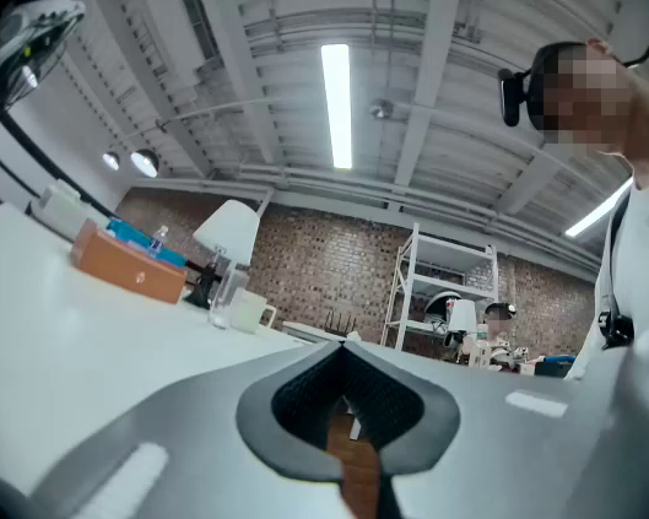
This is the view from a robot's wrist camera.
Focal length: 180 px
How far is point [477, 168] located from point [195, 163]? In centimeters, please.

473.3 cm

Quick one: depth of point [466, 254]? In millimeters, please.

1668 mm

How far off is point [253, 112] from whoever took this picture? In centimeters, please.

176.6 cm

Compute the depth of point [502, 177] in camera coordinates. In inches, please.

67.1 in

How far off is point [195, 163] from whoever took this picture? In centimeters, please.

300.5 cm

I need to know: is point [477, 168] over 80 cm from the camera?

yes

